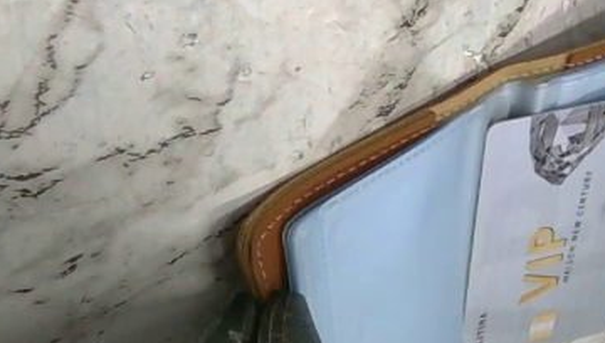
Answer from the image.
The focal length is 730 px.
Q: What's the camera depth reading for the point at <44, 207>? In cm, please. Roughly is fine.
A: Roughly 11 cm
Q: Relative to the camera, is the point at <419, 337> farther off than the point at <333, 121>?
A: Yes
Q: whats closer to the camera the point at <5, 330> or the point at <340, 123>
A: The point at <5, 330>
Q: What's the z-distance of the point at <217, 180> from the camera? In cm, please. Roughly is fine.
A: Roughly 13 cm
Q: For this image, is the point at <484, 81> less than 39 cm away from the camera?
A: Yes
Q: How far are the point at <44, 207> and the point at <419, 337> from each other? In cm, please. Roughly is fine.
A: Roughly 11 cm
